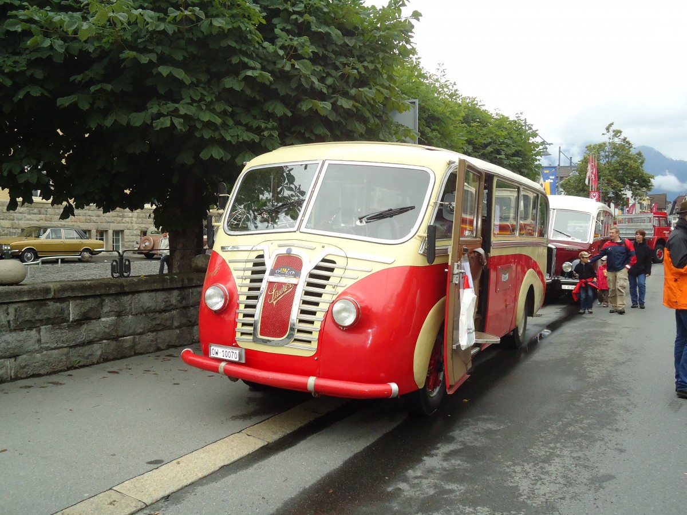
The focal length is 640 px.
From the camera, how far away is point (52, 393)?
614 centimetres

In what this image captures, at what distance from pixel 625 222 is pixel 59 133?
37142 millimetres

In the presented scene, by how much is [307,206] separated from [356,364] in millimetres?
1689

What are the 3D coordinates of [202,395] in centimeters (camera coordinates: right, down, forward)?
(-140, 136, 636)

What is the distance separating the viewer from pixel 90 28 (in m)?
6.71

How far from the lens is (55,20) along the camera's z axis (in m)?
6.80

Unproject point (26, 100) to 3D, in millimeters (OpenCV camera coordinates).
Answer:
(-3658, -1811, 7387)

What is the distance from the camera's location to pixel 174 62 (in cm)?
752

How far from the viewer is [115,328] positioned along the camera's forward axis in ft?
24.9

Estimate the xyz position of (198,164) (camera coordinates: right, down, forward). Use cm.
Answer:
(-191, -123, 845)

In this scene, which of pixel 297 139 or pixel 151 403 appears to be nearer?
pixel 151 403

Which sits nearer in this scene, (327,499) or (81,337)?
(327,499)

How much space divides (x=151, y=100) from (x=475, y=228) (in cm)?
415

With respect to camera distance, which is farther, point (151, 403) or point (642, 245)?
point (642, 245)

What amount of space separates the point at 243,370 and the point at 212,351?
0.47 m

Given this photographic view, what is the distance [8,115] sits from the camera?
7977 millimetres

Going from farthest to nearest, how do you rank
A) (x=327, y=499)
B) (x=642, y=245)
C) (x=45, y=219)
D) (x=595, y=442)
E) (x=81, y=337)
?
1. (x=45, y=219)
2. (x=642, y=245)
3. (x=81, y=337)
4. (x=595, y=442)
5. (x=327, y=499)

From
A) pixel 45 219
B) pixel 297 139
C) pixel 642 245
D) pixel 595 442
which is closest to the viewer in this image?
pixel 595 442

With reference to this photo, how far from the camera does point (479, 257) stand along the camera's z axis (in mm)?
6879

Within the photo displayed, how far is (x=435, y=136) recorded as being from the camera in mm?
17719

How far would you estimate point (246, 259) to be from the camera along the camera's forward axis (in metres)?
5.80

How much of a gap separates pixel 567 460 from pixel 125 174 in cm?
669

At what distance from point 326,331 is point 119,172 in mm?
4893
